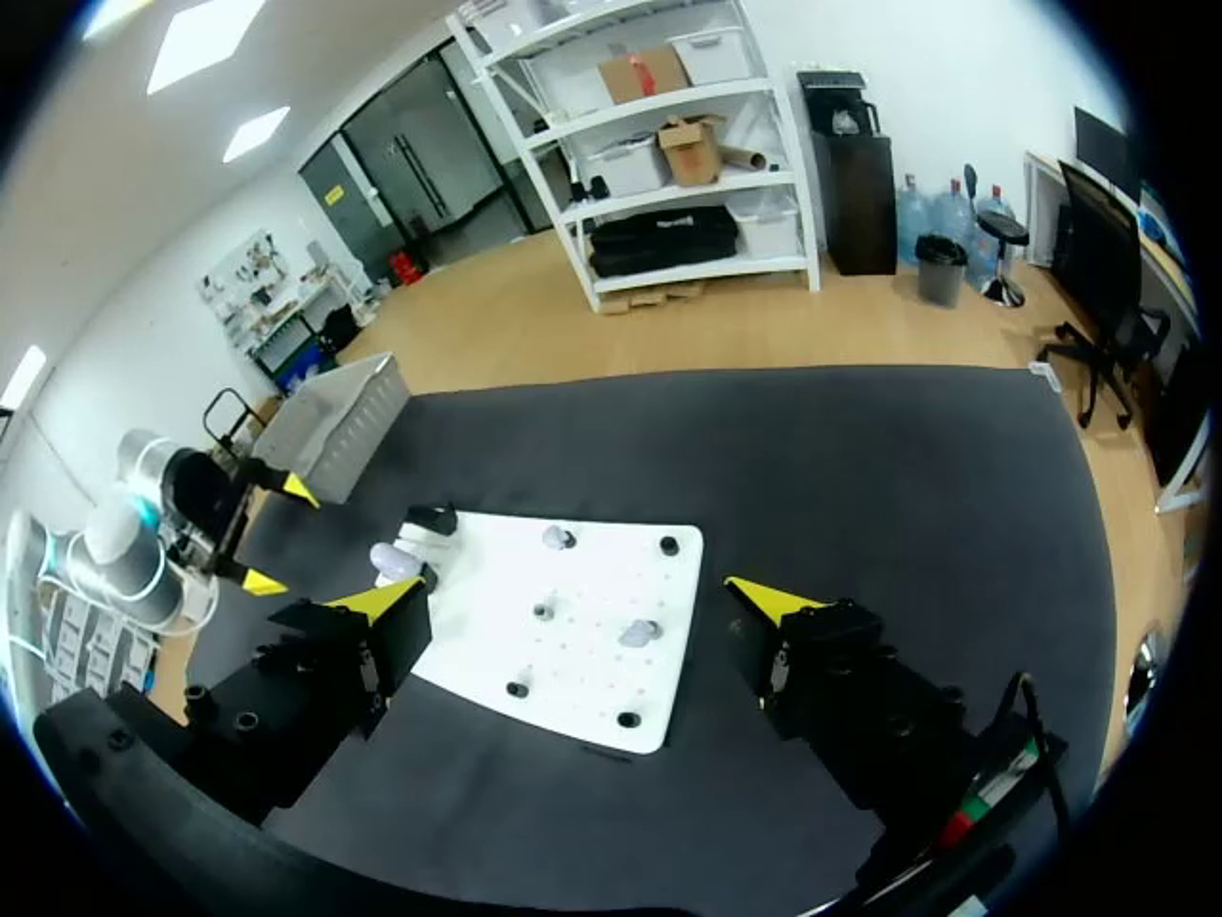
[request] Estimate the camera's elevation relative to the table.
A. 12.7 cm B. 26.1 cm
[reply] B. 26.1 cm
